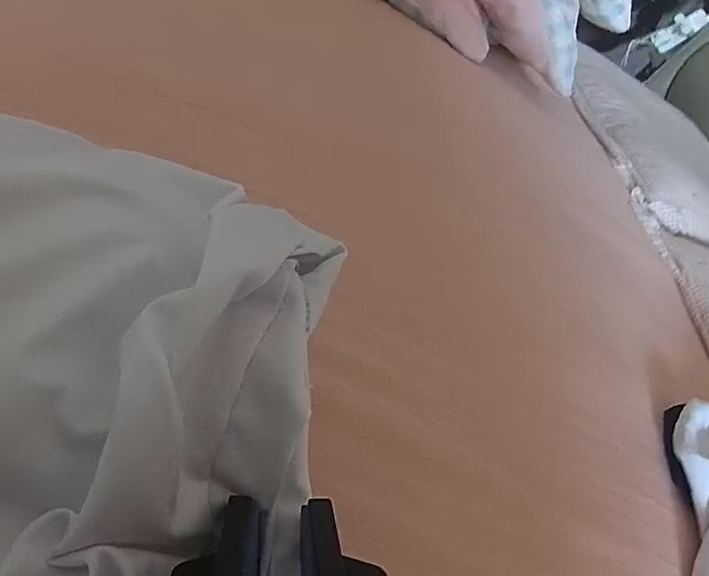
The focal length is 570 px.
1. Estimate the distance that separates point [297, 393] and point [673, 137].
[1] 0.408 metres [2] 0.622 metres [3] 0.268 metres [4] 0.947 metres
4
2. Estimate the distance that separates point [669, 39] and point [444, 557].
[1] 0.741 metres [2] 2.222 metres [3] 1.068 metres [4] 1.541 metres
4
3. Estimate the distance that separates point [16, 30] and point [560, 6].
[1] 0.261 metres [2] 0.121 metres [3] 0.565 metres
3
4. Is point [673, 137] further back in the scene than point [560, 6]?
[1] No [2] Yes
2
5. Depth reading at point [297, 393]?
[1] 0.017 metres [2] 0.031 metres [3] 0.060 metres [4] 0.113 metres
4
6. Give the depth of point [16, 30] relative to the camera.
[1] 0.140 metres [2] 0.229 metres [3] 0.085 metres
2
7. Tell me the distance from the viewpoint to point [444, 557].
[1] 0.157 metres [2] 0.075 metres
1
